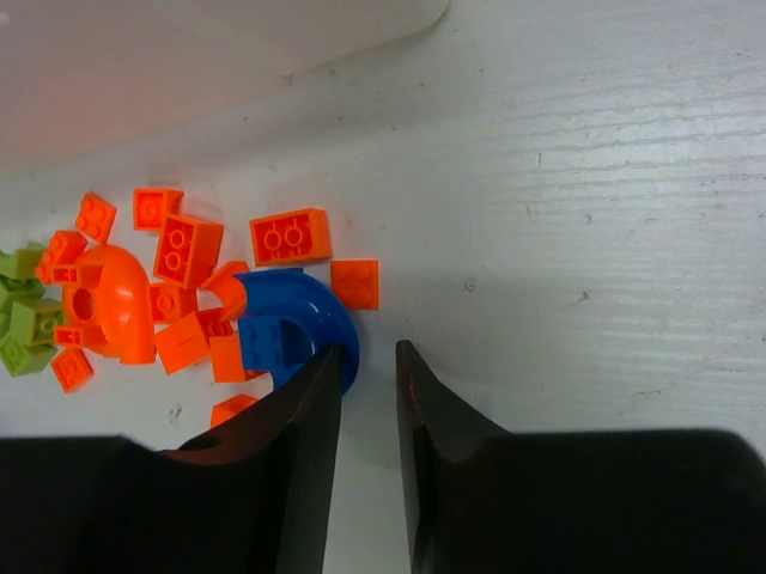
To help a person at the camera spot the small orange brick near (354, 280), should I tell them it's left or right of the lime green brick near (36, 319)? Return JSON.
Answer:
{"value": "right"}
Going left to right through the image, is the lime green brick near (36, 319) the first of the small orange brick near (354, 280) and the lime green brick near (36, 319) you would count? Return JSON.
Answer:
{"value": "yes"}
